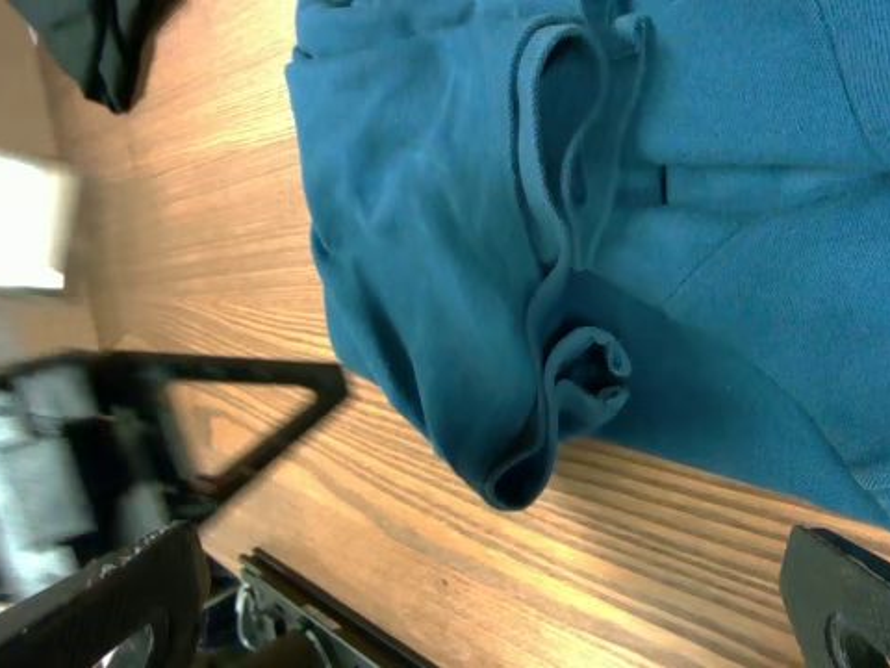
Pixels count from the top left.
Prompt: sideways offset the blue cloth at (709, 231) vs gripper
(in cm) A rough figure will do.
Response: Right by 7 cm.

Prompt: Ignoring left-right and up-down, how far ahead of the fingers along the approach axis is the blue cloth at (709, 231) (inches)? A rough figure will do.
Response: 5 in.

